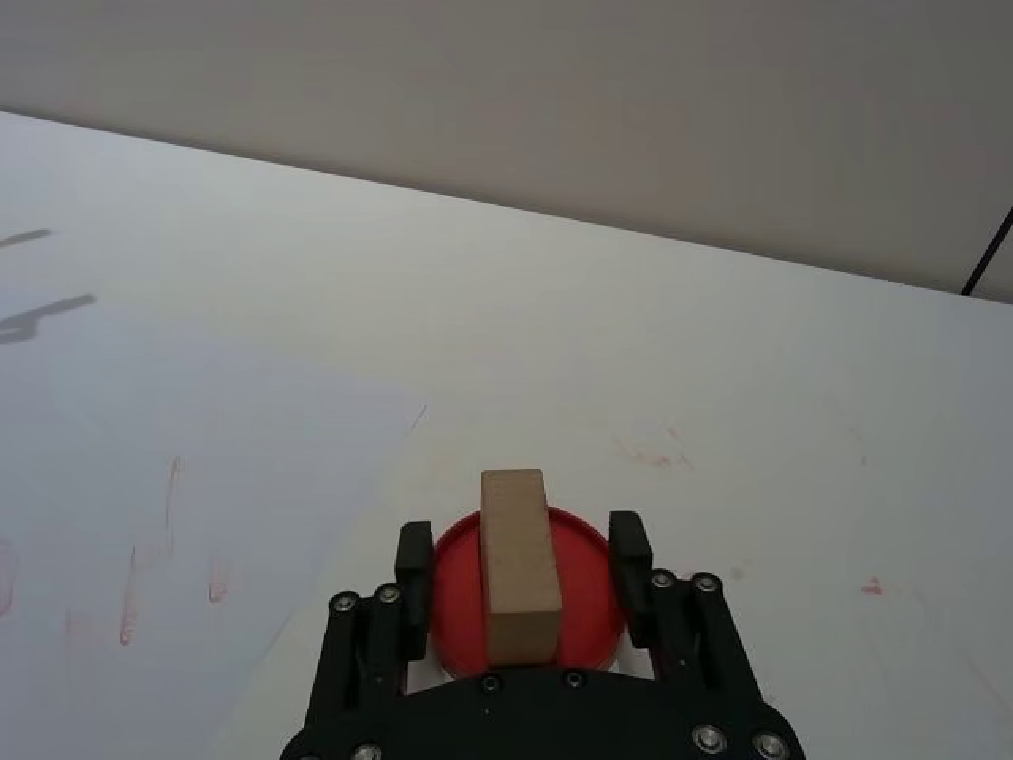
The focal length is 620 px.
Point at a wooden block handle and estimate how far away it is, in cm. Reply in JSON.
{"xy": [519, 556], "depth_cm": 14.9}
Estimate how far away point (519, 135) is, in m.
0.393
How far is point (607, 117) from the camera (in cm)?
37.1
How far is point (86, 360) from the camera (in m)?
0.283
